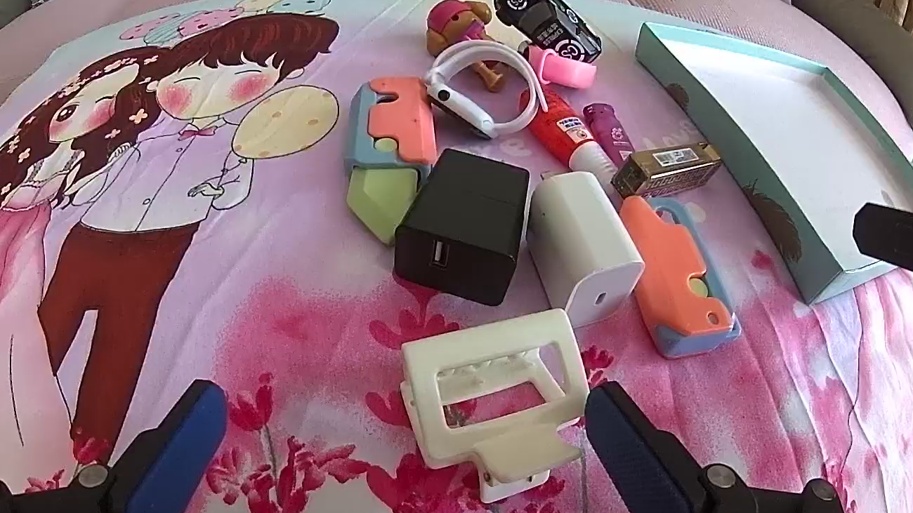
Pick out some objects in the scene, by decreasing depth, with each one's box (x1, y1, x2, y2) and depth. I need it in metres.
1. red glue bottle: [583, 102, 634, 167]; 0.213 m
2. red glue bottle: [520, 87, 619, 201]; 0.201 m
3. orange and blue toy: [344, 77, 438, 244]; 0.184 m
4. gold lighter: [612, 142, 721, 197]; 0.165 m
5. black power adapter: [394, 149, 530, 306]; 0.140 m
6. orange and blue toy: [619, 196, 741, 359]; 0.132 m
7. white power adapter: [527, 172, 644, 328]; 0.125 m
8. white plastic hair clip: [401, 309, 589, 504]; 0.102 m

